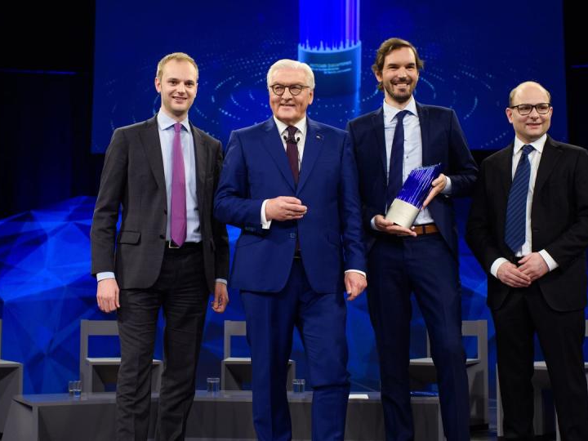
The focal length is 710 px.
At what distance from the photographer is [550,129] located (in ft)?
18.8

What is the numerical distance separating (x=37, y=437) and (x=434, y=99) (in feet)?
13.8

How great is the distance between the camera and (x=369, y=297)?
2836 mm

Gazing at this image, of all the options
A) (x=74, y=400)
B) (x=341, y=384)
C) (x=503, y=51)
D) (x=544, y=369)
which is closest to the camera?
(x=341, y=384)

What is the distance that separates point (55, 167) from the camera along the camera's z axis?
20.1 ft

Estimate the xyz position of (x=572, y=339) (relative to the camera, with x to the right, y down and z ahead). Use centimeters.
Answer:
(106, 45, 268)

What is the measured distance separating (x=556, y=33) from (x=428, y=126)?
3670 mm

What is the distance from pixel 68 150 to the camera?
6151 mm

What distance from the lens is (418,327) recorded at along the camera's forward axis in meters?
6.15

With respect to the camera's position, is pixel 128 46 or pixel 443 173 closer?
pixel 443 173

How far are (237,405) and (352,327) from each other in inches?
117

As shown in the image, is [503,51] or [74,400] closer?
[74,400]

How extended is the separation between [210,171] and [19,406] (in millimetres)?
1392

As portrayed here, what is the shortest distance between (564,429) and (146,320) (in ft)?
5.38

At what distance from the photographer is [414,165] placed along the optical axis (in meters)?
2.83

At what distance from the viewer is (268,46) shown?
6.12 m

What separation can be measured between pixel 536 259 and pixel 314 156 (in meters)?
0.93

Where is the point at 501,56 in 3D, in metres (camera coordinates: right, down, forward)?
(1.75, -1.38, 5.96)

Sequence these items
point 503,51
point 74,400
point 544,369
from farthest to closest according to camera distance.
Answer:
point 503,51 > point 544,369 > point 74,400

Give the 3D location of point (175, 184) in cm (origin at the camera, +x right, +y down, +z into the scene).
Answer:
(-47, -14, 281)

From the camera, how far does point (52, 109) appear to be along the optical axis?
20.3 ft

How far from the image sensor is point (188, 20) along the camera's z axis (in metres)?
6.12

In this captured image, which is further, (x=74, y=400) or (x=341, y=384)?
(x=74, y=400)
